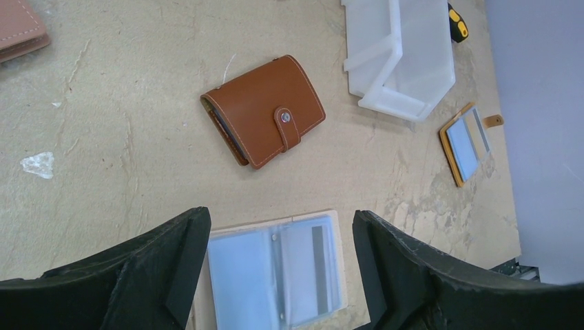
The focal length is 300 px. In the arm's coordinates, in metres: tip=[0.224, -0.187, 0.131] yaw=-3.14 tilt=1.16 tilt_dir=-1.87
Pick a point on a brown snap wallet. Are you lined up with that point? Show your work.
Brown snap wallet: pixel (265, 110)
Going straight down, the gripper lands at: (203, 222)
Offset right in the image ≈ 0.040 m
Offset up in the image ≈ 0.100 m
Image right, in the arm's axes = (cos(yaw), sin(yaw)) = (cos(-3.14), sin(-3.14)) = (-1.000, -0.002)
Image up, in the arm's axes = (-sin(yaw), cos(yaw)) = (0.002, -1.000)
Move = offset right * image right + offset up * image up = 0.040 * (-1.000, -0.002) + 0.100 * (0.002, -1.000) = (-0.040, -0.100) m
Target = tip + move = (0.224, -0.187) + (-0.040, -0.100) = (0.184, -0.287) m
Length of the move = sqrt((-0.040)^2 + (-0.100)^2) = 0.108 m
Lined up (within 0.02 m)? 0.108 >= 0.02, so no
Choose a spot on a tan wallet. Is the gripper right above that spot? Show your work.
Tan wallet: pixel (17, 31)
Going straight down, the gripper lands at: (203, 222)
Offset right in the image ≈ -0.128 m
Offset up in the image ≈ 0.107 m
Image right, in the arm's axes = (cos(yaw), sin(yaw)) = (cos(-3.14), sin(-3.14)) = (-1.000, -0.002)
Image up, in the arm's axes = (-sin(yaw), cos(yaw)) = (0.002, -1.000)
Move = offset right * image right + offset up * image up = -0.128 * (-1.000, -0.002) + 0.107 * (0.002, -1.000) = (0.128, -0.107) m
Target = tip + move = (0.224, -0.187) + (0.128, -0.107) = (0.352, -0.294) m
Length of the move = sqrt(0.128^2 + (-0.107)^2) = 0.167 m
Lined up (within 0.02 m)? 0.167 >= 0.02, so no
